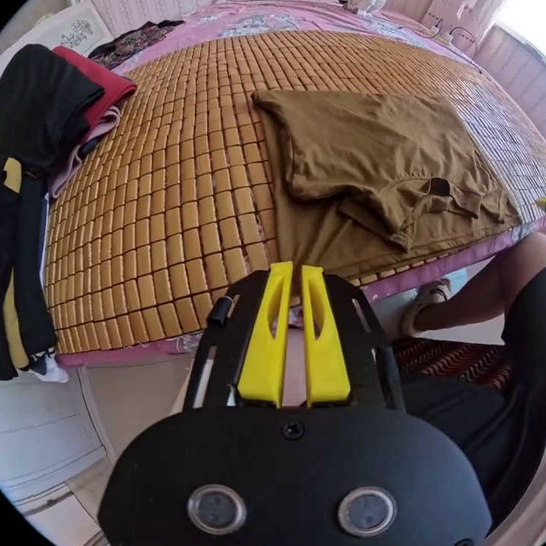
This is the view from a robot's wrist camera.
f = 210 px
Which is the more faraway one, the spot at pixel (265,229) or the spot at pixel (391,313)?
Answer:
Seen from the camera, of the spot at pixel (265,229) and the spot at pixel (391,313) the further one is the spot at pixel (391,313).
Compare the spot at pixel (220,356) with the spot at pixel (271,215): which one is closer to the camera?
Answer:
From the camera's viewpoint, the closer of the spot at pixel (220,356) and the spot at pixel (271,215) is the spot at pixel (220,356).
Tell me the distance from the camera to the spot at pixel (462,205).
Answer:
The distance from the camera to the spot at pixel (462,205) is 27.2 centimeters.
What's the distance from my viewpoint to the spot at pixel (425,114)?
Answer:
The scene depth at the spot at pixel (425,114) is 32.6 centimeters.
Can you tell how far the spot at pixel (229,89) is from the camera?
Answer:
The spot at pixel (229,89) is at a depth of 37.5 centimeters.
